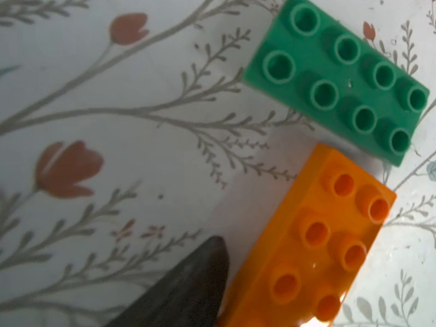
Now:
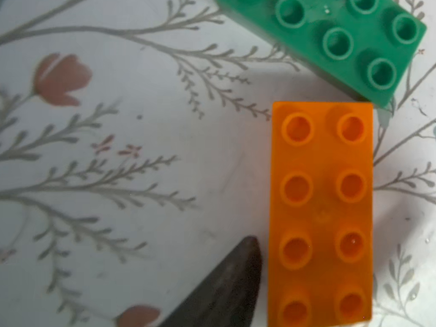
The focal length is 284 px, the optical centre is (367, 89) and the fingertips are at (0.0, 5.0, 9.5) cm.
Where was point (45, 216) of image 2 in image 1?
[65, 316]
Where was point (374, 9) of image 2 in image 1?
[393, 84]
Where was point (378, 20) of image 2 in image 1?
[392, 90]
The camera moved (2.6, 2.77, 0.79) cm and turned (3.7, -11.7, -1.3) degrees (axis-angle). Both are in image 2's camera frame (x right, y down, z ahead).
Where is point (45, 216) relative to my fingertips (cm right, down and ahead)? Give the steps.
In image 1: (65, 316)
Lens distortion: small
Corrected for the turn = (65, 316) rotated by (-3.7, 11.7, 1.3) degrees = (153, 299)
Disparity in x = 153 - 45 = 108 px
Pixels from centre = 153 - 367 = -214 px
Depth = (focal length * move right - pixels from centre * move ahead) / disparity = (284 * 2.6 - (-214) * 0.79) / 108 = (738.4 - (-169.06)) / 108 = 907.46 / 108 = 8.4 cm
Right of the camera ~ -9.6 cm
Down from the camera ~ 3.5 cm
From the fingertips = (right, down, depth) - fingertips = (-9.6, 3.5, 8.4) - (0.0, 5.0, 9.5) = (-9.6, -1.5, -1.1) cm
Would the fingertips close on that exact spot? no
